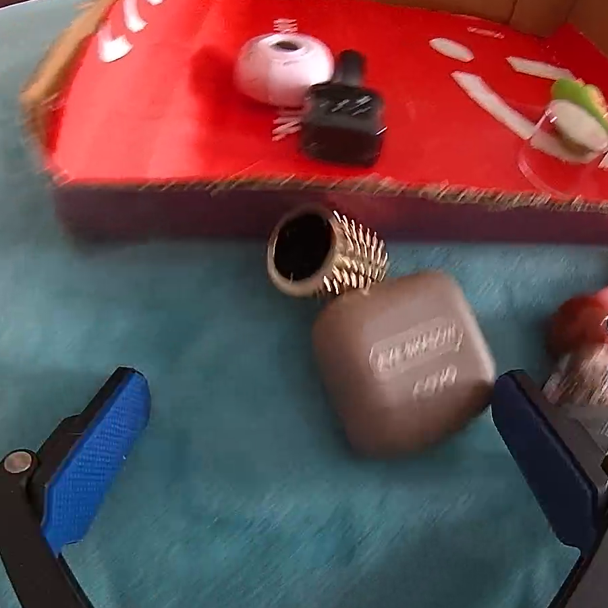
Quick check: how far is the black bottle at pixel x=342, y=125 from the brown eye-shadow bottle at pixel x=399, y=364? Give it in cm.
Roughly 9.8 centimeters

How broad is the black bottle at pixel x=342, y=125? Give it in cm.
Roughly 3.3 centimeters

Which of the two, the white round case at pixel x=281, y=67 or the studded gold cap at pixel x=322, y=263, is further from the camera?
The white round case

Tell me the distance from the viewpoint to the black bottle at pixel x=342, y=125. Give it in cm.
Roughly 15.9 centimeters

